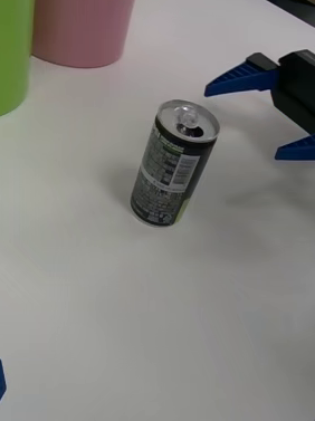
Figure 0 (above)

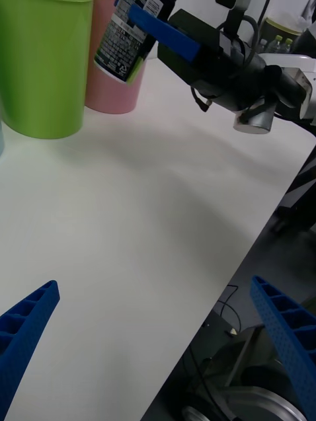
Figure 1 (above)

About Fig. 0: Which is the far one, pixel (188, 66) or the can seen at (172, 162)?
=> pixel (188, 66)
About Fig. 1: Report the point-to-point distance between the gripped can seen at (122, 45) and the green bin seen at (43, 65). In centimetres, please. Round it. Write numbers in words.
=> thirteen centimetres
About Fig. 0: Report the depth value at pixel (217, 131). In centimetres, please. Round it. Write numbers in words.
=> thirty-five centimetres
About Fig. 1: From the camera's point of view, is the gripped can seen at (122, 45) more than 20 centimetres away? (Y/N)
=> Y
